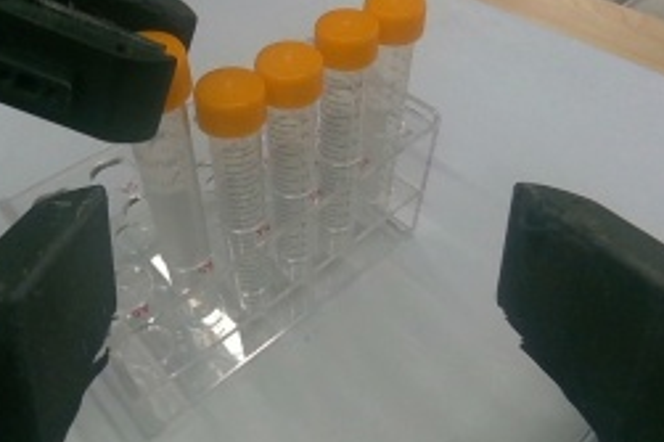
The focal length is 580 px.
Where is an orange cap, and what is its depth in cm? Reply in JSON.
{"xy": [289, 62], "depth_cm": 17.0}
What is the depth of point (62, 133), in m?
0.345
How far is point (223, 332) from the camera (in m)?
0.243
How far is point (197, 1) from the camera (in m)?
0.438
